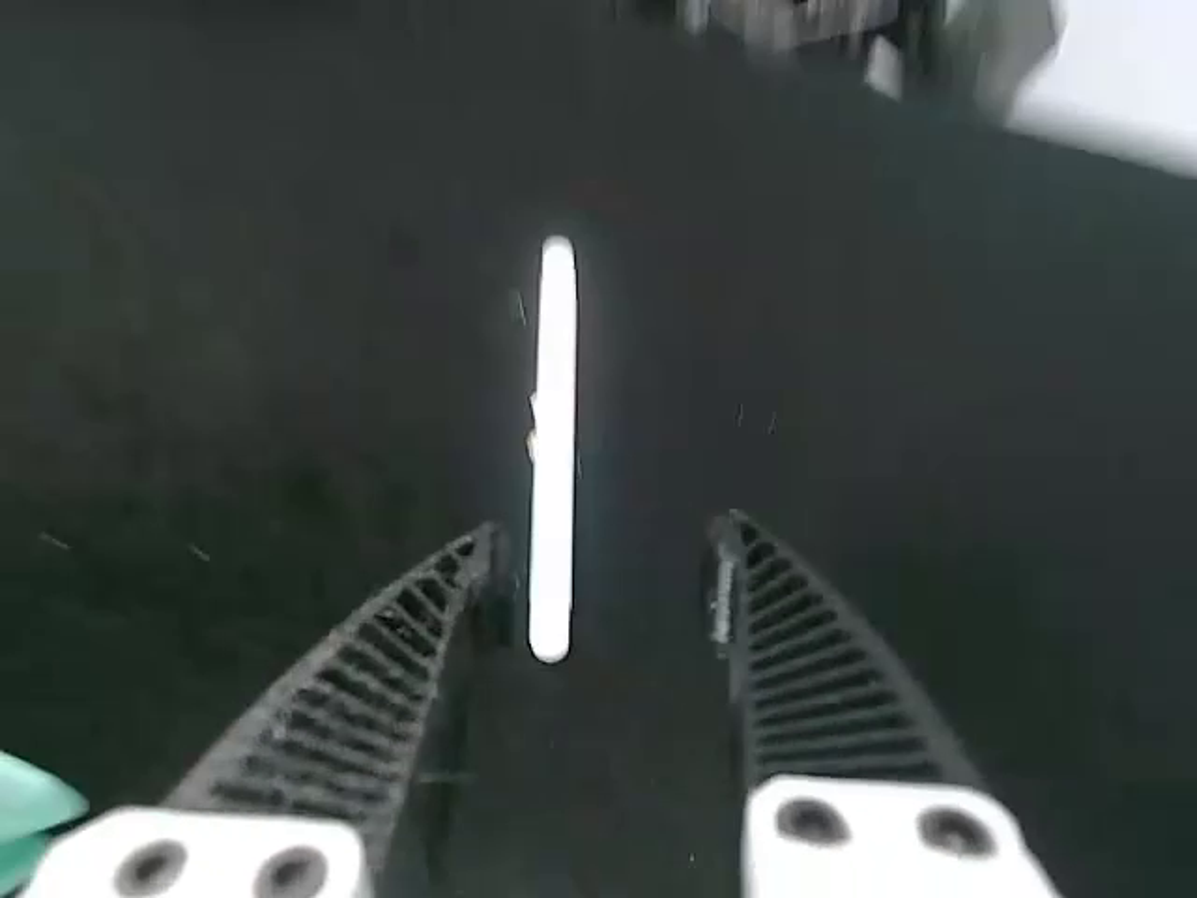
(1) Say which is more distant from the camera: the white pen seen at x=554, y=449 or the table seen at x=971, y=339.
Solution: table
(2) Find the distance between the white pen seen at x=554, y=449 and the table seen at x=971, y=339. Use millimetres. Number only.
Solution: 172
